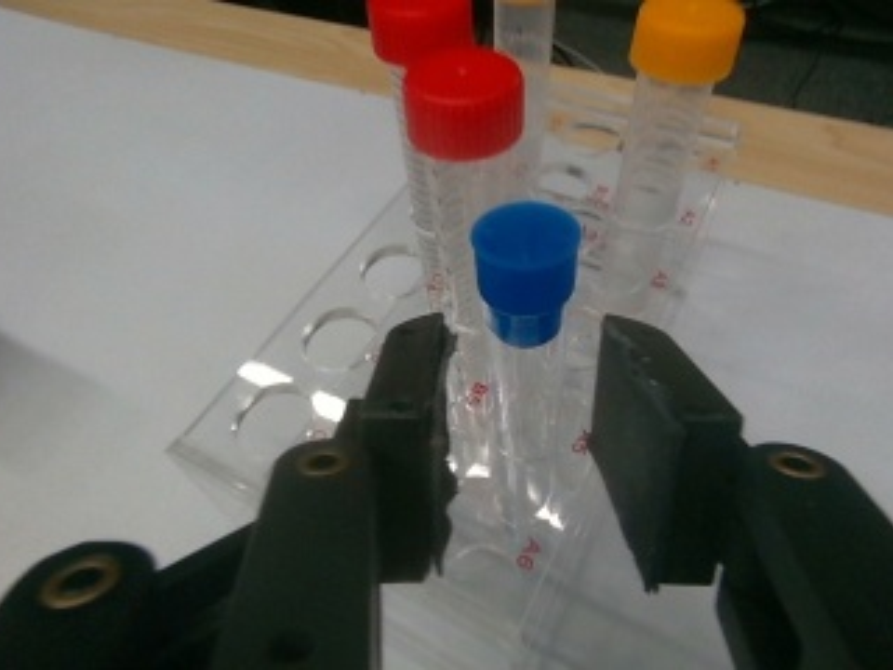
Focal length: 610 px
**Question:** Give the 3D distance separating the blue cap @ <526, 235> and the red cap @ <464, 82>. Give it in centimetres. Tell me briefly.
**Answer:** Straight line: 3.6 centimeters.

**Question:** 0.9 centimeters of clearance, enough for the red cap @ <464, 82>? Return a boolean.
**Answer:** False

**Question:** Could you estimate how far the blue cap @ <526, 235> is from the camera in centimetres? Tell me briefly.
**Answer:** 8.0 centimeters from the camera.

